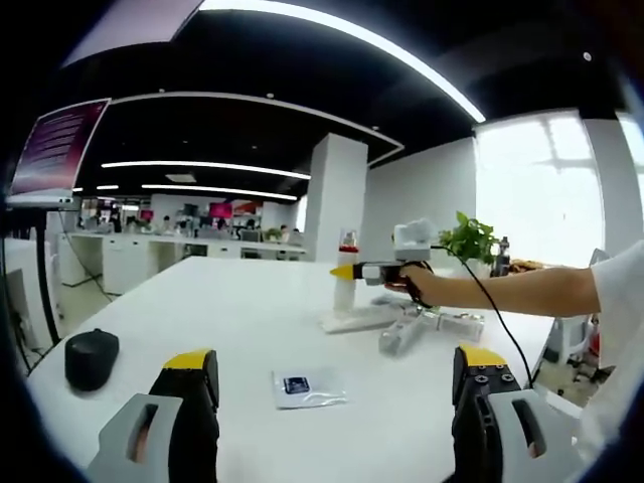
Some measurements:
Estimate the camera's range to the spot at pixel (205, 197).
a. 131.2 inches
b. 187.3 inches

b

At what distance from the camera does the spot at pixel (447, 398) appear?
a. 4.1 inches
b. 5.8 inches
c. 8.2 inches
d. 11.6 inches

b

Tell me which of the spot at pixel (329, 286) and the spot at pixel (257, 262) sits nearer to the lens.
a. the spot at pixel (329, 286)
b. the spot at pixel (257, 262)

a

Estimate the distance between the camera and the spot at pixel (233, 311).
a. 7.7 inches
b. 13.0 inches

b

Given the spot at pixel (461, 200) and the spot at pixel (401, 405), return the one farther from the camera.
a. the spot at pixel (401, 405)
b. the spot at pixel (461, 200)

b

Work out how far the spot at pixel (447, 398) is from the spot at pixel (257, 262).
a. 36.3 inches
b. 71.8 inches
c. 142.0 inches
d. 280.8 inches

a

